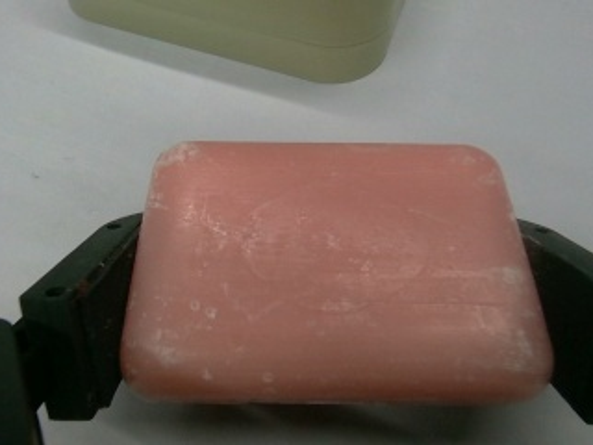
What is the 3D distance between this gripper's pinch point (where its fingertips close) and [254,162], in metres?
0.040

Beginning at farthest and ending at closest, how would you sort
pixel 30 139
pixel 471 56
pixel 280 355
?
pixel 471 56 → pixel 30 139 → pixel 280 355

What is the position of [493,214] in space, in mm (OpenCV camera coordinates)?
(36, -2, 75)

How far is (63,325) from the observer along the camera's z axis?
2.37 inches

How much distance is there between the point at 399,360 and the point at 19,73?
0.491 ft

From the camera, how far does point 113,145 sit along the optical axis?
4.77 inches

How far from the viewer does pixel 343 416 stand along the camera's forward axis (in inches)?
3.11

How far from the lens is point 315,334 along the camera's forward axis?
6.4 cm

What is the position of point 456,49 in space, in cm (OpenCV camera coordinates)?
(5.7, -6.1, 14.4)

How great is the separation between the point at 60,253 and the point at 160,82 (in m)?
0.064

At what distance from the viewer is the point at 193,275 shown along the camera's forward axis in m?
0.068

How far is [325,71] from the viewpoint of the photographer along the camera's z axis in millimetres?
129

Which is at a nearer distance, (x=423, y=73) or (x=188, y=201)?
(x=188, y=201)

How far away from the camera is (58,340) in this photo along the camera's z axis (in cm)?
6.1

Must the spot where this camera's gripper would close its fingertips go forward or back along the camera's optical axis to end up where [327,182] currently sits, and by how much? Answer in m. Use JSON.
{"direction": "back", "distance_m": 0.035}

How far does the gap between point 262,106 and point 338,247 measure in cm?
7.4

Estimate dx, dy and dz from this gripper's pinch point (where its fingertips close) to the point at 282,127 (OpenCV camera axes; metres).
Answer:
(-0.010, -0.036, 0.013)

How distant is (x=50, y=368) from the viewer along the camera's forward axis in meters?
0.062

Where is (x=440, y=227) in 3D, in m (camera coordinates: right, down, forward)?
(0.026, 0.001, 0.073)

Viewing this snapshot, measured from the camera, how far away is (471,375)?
6.2 centimetres

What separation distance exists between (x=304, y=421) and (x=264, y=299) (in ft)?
0.098

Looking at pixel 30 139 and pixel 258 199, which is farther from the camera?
pixel 30 139

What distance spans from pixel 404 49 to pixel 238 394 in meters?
0.128

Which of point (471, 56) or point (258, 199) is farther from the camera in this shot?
point (471, 56)

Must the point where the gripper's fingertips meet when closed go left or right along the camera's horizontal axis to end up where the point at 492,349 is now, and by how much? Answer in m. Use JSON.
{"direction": "right", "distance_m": 0.024}

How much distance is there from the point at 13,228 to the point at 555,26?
0.634 feet

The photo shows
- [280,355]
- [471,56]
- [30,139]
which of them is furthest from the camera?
[471,56]
